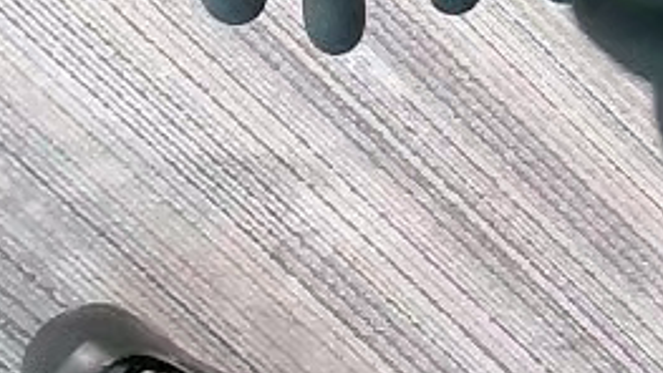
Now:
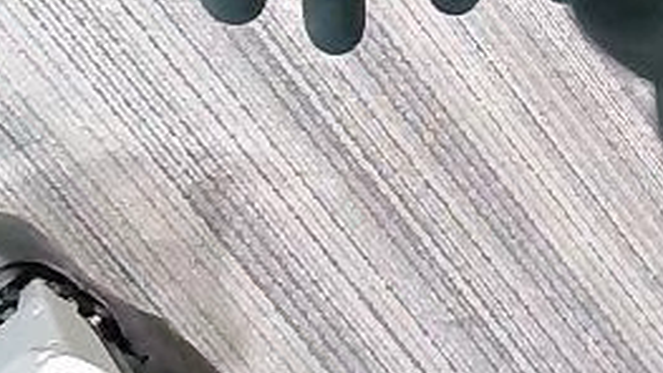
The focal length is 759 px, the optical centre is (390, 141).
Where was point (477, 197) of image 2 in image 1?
[570, 210]
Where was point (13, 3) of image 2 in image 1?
[73, 87]
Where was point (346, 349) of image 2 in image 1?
out of view
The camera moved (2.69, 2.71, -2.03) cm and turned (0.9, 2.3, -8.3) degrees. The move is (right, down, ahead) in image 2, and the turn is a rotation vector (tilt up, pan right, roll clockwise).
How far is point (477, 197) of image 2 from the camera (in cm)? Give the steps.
Same point in image 1: (570, 210)
Lens distortion: small
With the camera's turn undone = (570, 210) rotated by (-0.9, -2.3, 8.3) degrees = (526, 244)
Parallax in x = 526 − 477 = 49 px
Pixels from centre = 526 − 390 = 136 px
Depth = (focal length × move right − pixels from centre × move ahead) ÷ parallax = (759 × 2.69 − 136 × (-2.03)) ÷ 49 = (2041.71 − (-276.08)) ÷ 49 = 2317.79 ÷ 49 = 47.3 cm
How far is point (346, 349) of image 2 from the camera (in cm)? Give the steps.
Same point in image 1: out of view, so can't triangulate
Estimated depth ≈ 44.3 cm
